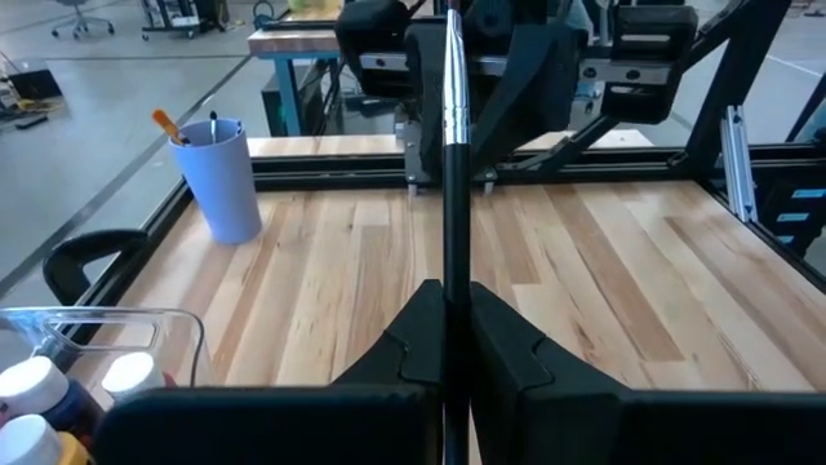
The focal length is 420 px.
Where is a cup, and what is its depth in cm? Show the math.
Position in the image: (226, 182)
Endpoints: (198, 121), (254, 236)
Apparent span = sqrt((254 - 198)^2 + (236 - 121)^2) = 128 px
Real span: about 14.3 cm
Distance from the camera = focal length * real span / apparent span = 420 * 14.3 / 128 = 46.9 cm
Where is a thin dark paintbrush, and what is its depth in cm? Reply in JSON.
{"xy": [452, 155], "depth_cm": 9.1}
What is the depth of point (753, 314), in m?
0.404
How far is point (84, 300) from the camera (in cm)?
40.0
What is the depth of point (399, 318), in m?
0.084
